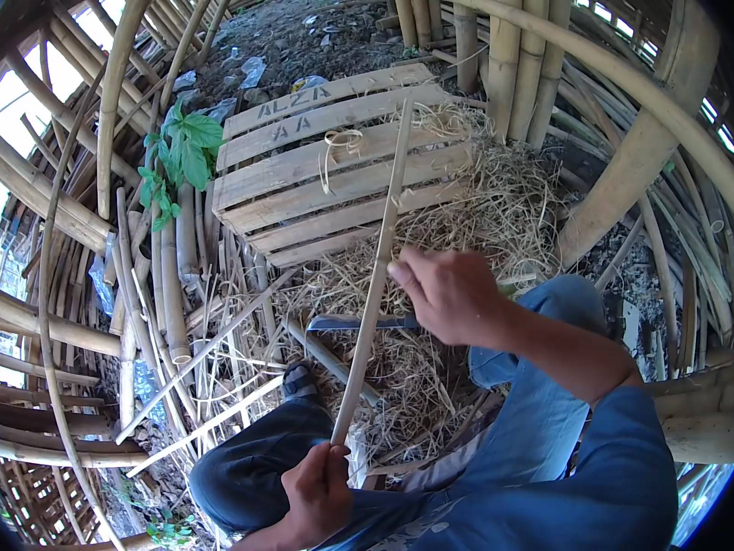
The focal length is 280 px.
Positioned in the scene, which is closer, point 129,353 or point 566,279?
point 566,279

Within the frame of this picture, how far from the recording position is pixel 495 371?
1.767ft

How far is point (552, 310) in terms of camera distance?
1.062ft

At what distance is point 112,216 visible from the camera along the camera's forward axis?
103.7 centimetres

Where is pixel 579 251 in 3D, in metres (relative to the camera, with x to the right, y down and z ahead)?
(0.553, -0.056, 0.577)

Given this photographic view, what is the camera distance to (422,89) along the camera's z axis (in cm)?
57.8

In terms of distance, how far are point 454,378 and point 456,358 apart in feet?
0.200

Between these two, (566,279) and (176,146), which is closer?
(566,279)

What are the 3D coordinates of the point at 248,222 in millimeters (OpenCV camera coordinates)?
(-278, -122, 612)

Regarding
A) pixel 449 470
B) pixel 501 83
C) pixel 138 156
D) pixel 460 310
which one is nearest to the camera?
pixel 460 310

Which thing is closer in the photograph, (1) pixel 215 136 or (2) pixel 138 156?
(1) pixel 215 136

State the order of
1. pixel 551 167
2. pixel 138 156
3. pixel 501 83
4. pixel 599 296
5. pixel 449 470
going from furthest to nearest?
pixel 138 156 → pixel 551 167 → pixel 501 83 → pixel 449 470 → pixel 599 296

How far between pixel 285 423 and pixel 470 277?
467 mm

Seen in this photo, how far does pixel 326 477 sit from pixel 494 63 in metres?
0.948

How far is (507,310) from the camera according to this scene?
0.248m

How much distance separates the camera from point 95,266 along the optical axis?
824 millimetres

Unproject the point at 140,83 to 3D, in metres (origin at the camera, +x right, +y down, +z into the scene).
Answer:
(-1.601, -1.360, 1.144)

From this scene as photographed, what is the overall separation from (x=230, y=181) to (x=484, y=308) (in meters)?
0.576

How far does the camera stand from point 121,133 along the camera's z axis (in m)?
1.131

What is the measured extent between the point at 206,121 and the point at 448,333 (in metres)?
1.038

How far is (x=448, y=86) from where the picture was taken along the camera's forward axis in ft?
3.601

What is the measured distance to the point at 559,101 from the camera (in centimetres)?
94.2

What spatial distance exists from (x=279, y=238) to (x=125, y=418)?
44.41 inches
